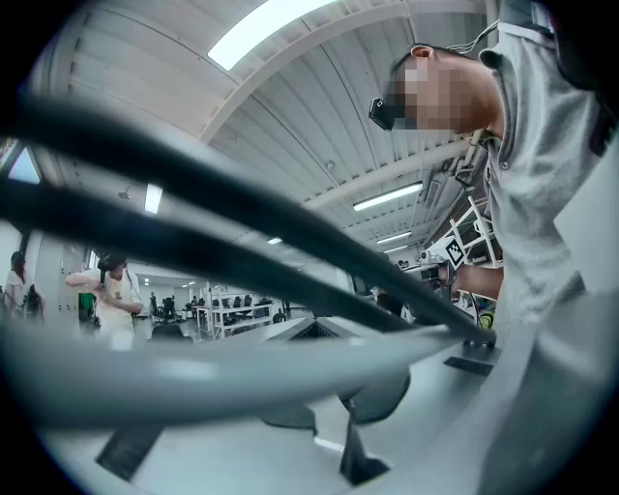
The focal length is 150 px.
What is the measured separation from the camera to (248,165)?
1652mm

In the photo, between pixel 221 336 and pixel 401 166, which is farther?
pixel 221 336

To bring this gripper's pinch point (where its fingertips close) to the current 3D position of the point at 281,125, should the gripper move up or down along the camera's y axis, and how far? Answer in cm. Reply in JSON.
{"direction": "up", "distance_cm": 131.8}

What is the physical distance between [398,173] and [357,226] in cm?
227.2

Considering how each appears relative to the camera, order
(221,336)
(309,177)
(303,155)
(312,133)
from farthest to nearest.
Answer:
(221,336) → (309,177) → (303,155) → (312,133)

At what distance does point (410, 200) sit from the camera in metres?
3.038

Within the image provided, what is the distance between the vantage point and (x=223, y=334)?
2.584 m

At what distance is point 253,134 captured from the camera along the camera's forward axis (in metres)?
1.288

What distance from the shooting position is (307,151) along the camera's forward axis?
5.349 feet

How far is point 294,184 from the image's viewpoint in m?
2.182

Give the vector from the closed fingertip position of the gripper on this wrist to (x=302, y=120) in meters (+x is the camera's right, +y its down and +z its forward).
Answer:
(-0.109, -1.362, 1.127)

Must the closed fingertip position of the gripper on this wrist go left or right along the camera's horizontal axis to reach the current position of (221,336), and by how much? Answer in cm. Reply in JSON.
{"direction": "left", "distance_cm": 201.6}

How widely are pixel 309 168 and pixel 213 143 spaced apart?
4.112 ft

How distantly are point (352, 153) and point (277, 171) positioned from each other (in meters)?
1.060

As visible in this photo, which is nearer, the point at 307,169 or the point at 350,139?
the point at 350,139

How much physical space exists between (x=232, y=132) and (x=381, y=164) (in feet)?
6.765

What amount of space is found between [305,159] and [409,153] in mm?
1565

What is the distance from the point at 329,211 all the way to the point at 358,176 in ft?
3.595

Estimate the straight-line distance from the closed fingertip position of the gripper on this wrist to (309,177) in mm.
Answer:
2268

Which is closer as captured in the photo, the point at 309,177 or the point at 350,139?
the point at 350,139

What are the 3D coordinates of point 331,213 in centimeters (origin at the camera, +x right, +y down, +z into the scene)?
(43.6, -75.4, 324.6)

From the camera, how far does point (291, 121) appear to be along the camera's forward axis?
4.038ft

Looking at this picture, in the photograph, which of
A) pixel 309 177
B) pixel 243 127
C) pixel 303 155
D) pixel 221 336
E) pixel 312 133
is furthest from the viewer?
pixel 221 336

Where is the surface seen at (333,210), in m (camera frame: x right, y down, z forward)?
(0.464, -0.793, 3.128)

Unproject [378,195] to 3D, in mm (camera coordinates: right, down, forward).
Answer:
(1085, -827, 2195)

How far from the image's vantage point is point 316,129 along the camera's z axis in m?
1.356

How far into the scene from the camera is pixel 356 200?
2.860m
